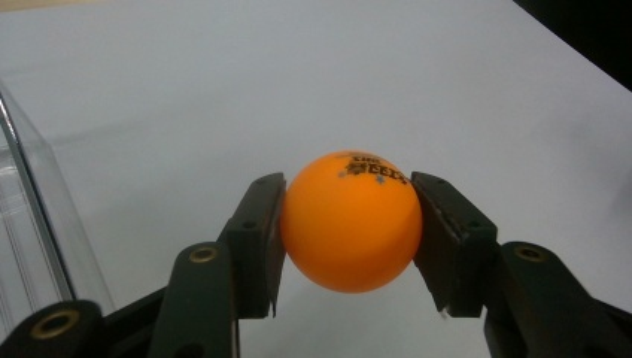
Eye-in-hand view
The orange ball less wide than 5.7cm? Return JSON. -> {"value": true}
